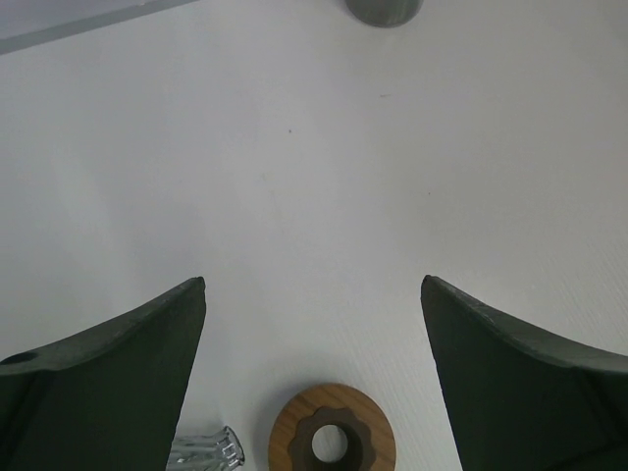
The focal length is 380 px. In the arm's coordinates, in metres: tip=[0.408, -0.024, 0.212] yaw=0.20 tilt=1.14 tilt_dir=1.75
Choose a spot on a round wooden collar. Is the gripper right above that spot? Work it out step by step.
Round wooden collar: pixel (326, 404)
Spot straight below the gripper: (307, 316)
Gap right in the picture ~ 0.014 m
Gap up in the picture ~ -0.070 m
Picture right, in the arm's axes = (cos(yaw), sin(yaw)) = (cos(0.20), sin(0.20)) = (0.980, 0.199)
Picture up, in the arm's axes = (-sin(yaw), cos(yaw)) = (-0.199, 0.980)
Move = gap right * picture right + gap up * picture up = 0.014 * (0.980, 0.199) + (-0.070) * (-0.199, 0.980) = (0.028, -0.066) m
Goal = tip + move = (0.408, -0.024) + (0.028, -0.066) = (0.436, -0.090) m
Distance to move = sqrt(0.028**2 + (-0.066)**2) = 0.072 m
Lined up (within 0.02 m)? 0.072 >= 0.02, so no
